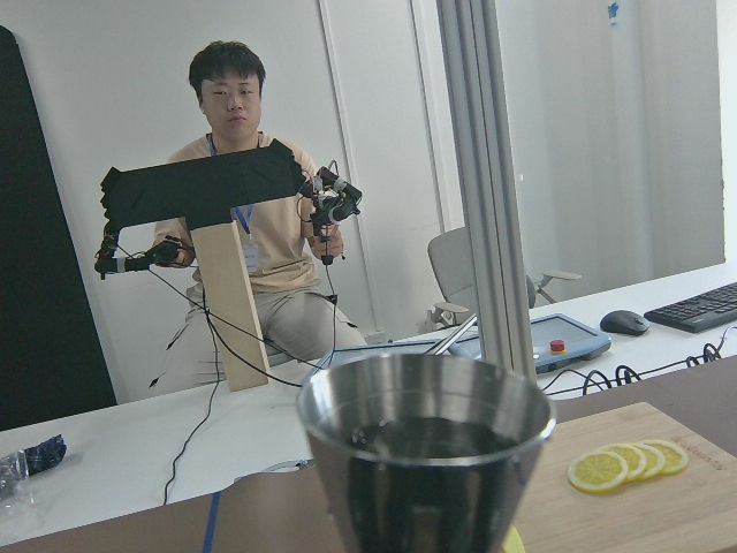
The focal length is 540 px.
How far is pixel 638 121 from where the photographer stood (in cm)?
241.8

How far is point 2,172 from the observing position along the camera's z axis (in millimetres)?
2160

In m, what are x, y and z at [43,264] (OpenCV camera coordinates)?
(-1.369, -0.064, 2.245)

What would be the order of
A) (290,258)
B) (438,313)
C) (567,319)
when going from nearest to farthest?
(567,319), (290,258), (438,313)

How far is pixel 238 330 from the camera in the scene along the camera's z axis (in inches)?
49.18

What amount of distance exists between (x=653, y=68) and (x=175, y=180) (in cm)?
213.9

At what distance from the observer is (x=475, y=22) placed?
604mm

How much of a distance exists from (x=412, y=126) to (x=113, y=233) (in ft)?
5.550

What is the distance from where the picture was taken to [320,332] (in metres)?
1.553

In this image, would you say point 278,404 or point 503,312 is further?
point 278,404

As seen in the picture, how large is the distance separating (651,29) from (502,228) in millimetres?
2183

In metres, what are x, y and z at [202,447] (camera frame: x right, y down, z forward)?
(-0.319, 0.321, 1.024)

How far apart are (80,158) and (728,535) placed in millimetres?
2519

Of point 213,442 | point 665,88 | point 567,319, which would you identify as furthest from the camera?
point 665,88

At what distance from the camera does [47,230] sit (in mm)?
2232

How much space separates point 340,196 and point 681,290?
0.928 metres

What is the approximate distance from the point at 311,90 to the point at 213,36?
47.5 centimetres

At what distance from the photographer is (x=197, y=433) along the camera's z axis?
1088mm

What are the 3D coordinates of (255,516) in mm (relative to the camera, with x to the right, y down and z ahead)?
(-130, 270, 609)

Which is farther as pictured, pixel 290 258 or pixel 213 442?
pixel 290 258

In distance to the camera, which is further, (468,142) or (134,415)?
(134,415)

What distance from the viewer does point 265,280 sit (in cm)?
167.0

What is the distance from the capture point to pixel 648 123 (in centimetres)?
240.1
